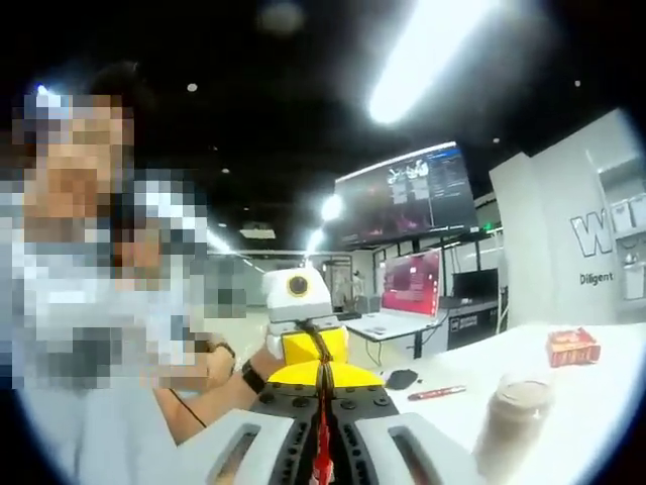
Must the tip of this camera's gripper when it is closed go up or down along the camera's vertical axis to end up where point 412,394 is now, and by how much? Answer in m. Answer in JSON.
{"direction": "down", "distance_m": 0.247}

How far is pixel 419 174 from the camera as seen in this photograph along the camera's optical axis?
2.301 feet

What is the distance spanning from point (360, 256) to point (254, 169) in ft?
11.224

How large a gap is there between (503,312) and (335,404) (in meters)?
2.831

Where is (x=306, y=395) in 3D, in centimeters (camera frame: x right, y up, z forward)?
(-0.7, -5.3, 7.2)

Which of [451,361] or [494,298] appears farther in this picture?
[494,298]

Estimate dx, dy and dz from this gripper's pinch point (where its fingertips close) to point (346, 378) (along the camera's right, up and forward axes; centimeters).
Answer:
(-0.1, 0.2, -4.1)

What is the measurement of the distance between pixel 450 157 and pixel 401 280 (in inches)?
20.75

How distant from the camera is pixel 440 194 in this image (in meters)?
0.647

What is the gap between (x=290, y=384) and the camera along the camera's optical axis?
7.9cm

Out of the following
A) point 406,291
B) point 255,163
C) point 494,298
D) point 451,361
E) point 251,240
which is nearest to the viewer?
point 451,361

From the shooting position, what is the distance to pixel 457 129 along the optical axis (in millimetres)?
1745

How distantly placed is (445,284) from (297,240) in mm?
3511

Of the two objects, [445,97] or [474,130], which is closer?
[445,97]

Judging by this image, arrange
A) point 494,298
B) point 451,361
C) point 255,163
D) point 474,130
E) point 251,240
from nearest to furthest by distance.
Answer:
point 451,361
point 474,130
point 494,298
point 255,163
point 251,240

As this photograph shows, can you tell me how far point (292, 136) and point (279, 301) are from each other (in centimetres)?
253.0

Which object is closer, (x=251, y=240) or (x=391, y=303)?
(x=391, y=303)

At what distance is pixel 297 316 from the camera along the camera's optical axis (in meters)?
0.244

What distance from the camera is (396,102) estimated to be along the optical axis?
135.0cm

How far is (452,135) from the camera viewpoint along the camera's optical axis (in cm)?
187.6

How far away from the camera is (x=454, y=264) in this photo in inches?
152.71

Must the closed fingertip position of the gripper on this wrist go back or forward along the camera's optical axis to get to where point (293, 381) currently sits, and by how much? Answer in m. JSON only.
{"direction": "back", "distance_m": 0.046}

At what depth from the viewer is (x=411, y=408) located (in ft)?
1.092

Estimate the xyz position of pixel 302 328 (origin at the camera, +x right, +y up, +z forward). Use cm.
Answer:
(-2.5, -7.8, 23.8)

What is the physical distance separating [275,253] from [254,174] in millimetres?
2185

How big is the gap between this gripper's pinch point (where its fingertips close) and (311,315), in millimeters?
123

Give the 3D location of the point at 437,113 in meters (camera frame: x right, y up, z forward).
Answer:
(1.193, 1.553, 1.609)
